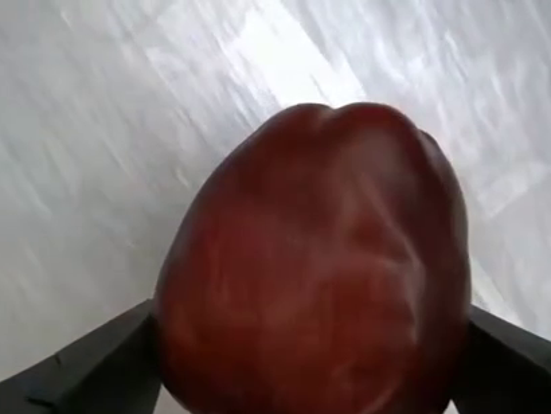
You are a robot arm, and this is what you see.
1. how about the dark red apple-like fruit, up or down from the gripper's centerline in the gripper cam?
Up
